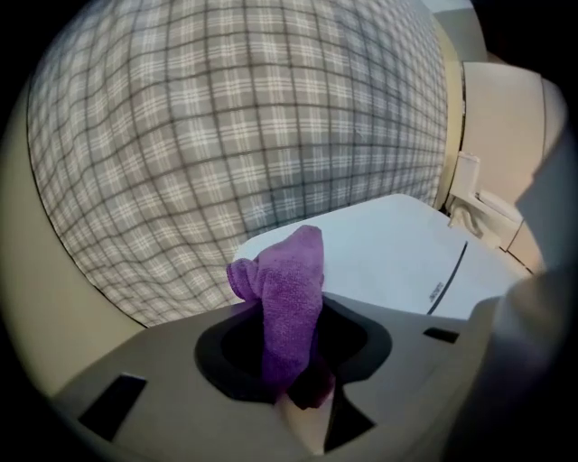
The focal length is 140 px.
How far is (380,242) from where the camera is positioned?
0.161m

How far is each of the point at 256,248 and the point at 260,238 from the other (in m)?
0.019

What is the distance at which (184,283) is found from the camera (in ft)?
1.015

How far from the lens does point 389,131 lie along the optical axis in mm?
308

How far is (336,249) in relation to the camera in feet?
0.520

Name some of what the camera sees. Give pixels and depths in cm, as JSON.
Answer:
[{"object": "cloth", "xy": [290, 306], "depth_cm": 7.4}]

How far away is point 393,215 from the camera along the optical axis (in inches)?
8.13

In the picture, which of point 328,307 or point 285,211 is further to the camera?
point 285,211

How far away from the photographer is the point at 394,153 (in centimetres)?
36.0

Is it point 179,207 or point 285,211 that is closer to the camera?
point 179,207

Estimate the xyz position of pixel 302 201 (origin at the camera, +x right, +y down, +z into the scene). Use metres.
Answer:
(0.030, -0.066, 0.320)

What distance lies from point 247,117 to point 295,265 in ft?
0.836

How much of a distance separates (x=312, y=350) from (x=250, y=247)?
0.132 meters

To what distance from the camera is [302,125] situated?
23.0cm

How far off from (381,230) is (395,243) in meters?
0.029

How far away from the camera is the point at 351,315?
6.3cm

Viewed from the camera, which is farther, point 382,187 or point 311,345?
point 382,187

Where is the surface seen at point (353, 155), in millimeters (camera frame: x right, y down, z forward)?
(162, -189, 306)
